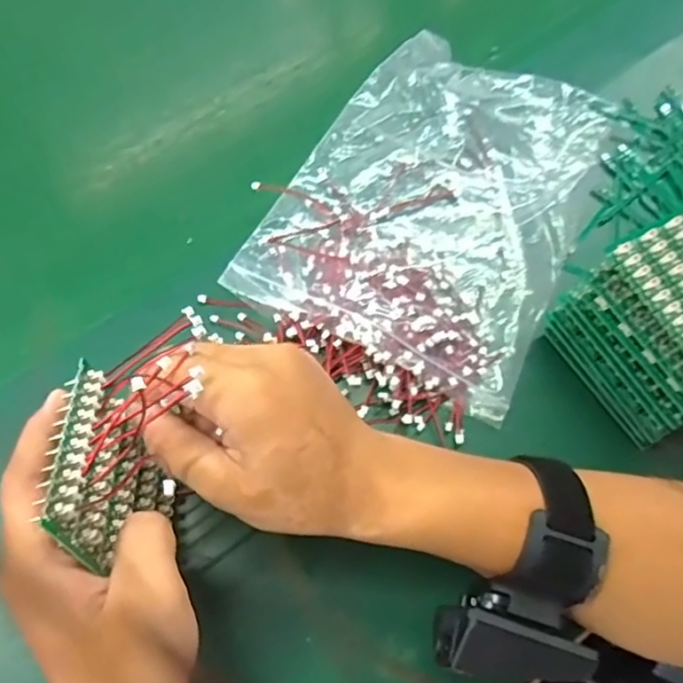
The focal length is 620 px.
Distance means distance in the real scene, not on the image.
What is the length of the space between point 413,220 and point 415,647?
0.825ft

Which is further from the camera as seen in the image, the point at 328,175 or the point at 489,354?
the point at 328,175

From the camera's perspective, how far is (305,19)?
28.21 inches

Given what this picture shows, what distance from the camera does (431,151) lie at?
0.429 metres

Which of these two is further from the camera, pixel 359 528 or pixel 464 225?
pixel 464 225

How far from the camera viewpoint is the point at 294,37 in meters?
0.720

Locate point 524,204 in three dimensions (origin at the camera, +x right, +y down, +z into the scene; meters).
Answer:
(0.115, -0.083, 0.417)

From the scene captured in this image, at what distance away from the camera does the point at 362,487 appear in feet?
0.825

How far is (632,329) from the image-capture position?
0.327 m

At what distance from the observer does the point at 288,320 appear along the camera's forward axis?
0.354 m

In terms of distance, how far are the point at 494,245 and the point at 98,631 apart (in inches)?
12.26

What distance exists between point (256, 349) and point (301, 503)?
2.60 inches

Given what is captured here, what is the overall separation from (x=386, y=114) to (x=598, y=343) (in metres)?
0.207

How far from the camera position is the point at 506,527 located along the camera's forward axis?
0.259 metres

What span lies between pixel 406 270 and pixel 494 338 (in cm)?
6.5

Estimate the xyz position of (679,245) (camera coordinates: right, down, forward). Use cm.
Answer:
(17.0, -4.6, 33.5)

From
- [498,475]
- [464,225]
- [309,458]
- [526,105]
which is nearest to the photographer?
[309,458]

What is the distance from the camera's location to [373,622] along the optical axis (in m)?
0.296

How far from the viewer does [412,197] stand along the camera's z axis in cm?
40.8

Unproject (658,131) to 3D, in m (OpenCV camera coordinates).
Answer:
(0.215, -0.138, 0.461)

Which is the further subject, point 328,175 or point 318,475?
point 328,175

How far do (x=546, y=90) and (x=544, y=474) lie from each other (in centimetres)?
29.2

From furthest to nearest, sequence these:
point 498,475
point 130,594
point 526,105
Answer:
1. point 526,105
2. point 498,475
3. point 130,594
